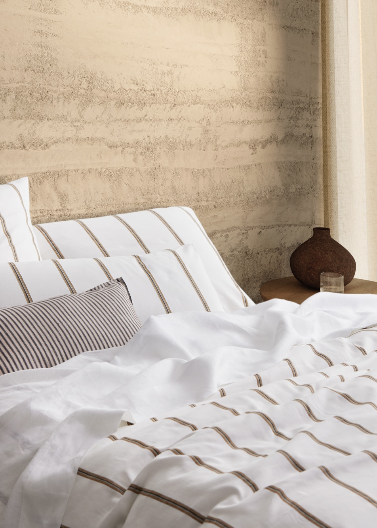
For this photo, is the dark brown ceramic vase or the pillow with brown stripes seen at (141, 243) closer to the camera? The pillow with brown stripes is closest.
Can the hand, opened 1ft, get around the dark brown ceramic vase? yes
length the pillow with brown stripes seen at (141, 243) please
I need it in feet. It comes to about 2.3ft.
